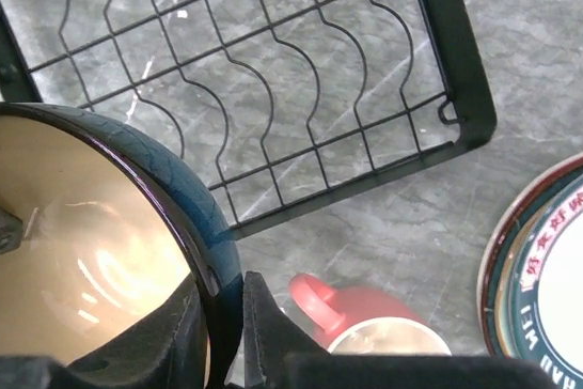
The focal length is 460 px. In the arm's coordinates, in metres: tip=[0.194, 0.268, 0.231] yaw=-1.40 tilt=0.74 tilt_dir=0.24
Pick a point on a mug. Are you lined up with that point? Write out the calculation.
Mug: at (366, 324)
Where the gripper would land, going straight down: (257, 207)
Offset right in the image ≈ 0.069 m
Offset up in the image ≈ -0.059 m
Image right, in the arm's axes = (cos(yaw), sin(yaw)) = (cos(-1.40), sin(-1.40)) = (0.170, -0.985)
Image up, in the arm's axes = (-sin(yaw), cos(yaw)) = (0.985, 0.170)
Move = offset right · image right + offset up · image up = 0.069 · (0.170, -0.985) + (-0.059) · (0.985, 0.170) = (-0.046, -0.078) m
Target = tip + move = (0.194, 0.268) + (-0.046, -0.078) = (0.148, 0.190) m
Length of the move = √((-0.046)² + (-0.078)²) = 0.091 m
Lined up (within 0.02 m)? 0.091 ≥ 0.02, so no
